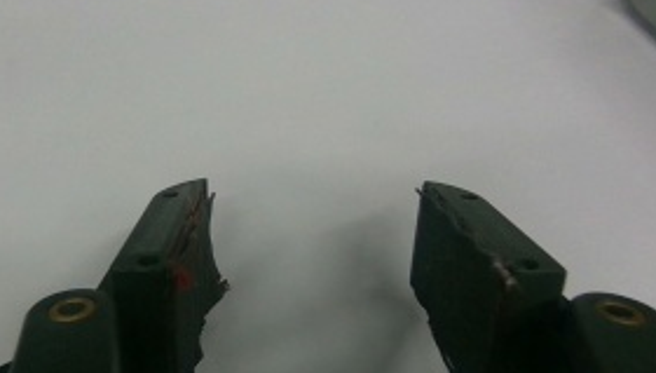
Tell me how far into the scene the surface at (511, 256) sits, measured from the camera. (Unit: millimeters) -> 75 mm.
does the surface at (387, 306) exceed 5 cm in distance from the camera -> Yes.
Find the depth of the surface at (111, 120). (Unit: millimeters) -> 129 mm.
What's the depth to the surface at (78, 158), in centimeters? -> 12.2 cm.
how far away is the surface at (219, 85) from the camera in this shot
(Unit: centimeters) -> 13.9 cm.
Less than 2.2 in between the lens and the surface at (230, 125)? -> No.
